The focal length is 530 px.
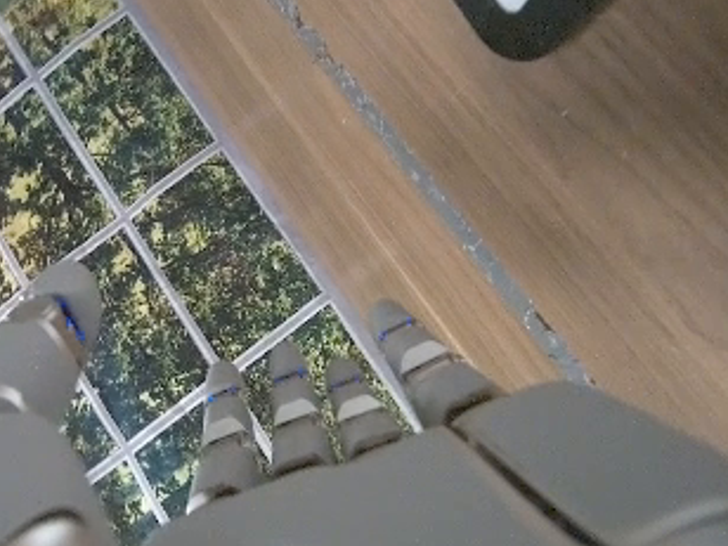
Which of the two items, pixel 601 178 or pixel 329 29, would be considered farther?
pixel 329 29

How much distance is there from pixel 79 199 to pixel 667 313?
21.31 inches

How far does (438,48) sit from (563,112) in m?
0.059

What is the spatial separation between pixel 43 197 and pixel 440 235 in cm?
46.3

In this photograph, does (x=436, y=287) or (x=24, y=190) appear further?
(x=24, y=190)

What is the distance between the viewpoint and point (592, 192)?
0.690 ft

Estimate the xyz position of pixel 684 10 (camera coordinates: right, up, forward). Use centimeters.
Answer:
(7.2, 5.5, 15.6)

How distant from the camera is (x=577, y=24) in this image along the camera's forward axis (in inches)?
6.68

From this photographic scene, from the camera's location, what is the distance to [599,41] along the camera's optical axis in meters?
0.178

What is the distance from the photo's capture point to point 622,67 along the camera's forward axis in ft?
0.579

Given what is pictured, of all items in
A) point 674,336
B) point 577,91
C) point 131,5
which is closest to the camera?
point 577,91

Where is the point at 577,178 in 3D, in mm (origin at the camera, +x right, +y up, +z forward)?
(69, 28, 211)

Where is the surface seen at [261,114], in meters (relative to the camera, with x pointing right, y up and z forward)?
(-0.090, 0.121, 0.453)

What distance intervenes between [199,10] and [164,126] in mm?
169

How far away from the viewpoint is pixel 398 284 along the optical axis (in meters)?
0.402

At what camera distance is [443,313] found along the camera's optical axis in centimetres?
36.4

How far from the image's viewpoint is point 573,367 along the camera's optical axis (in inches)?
10.92

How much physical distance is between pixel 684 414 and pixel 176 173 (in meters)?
0.488

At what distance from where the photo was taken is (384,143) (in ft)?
1.015

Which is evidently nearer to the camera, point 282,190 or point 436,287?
point 436,287

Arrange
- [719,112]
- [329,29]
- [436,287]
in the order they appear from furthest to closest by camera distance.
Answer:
1. [436,287]
2. [329,29]
3. [719,112]

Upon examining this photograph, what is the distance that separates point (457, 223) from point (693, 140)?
0.419 ft

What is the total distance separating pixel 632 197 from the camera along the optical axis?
198 mm
